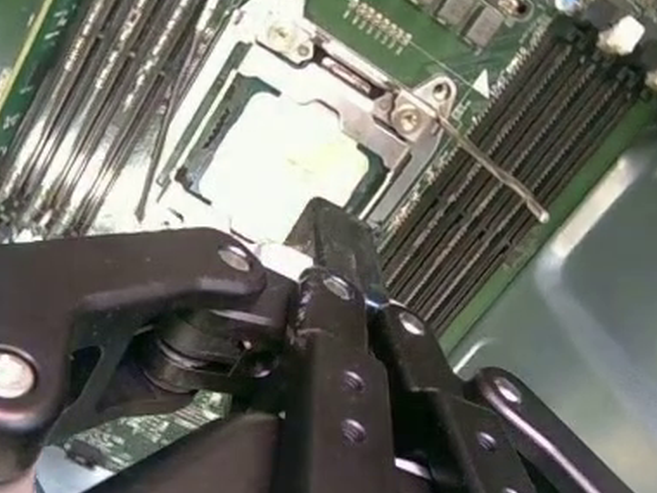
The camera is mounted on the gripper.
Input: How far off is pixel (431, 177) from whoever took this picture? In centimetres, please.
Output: 23.2 centimetres
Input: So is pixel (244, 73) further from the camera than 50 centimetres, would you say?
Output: no
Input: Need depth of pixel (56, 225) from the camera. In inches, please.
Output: 8.7 inches
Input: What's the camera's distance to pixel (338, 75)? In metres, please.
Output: 0.212 metres
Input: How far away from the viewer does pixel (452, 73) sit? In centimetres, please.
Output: 22.0 centimetres
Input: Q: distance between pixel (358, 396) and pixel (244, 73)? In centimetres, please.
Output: 14.1 centimetres
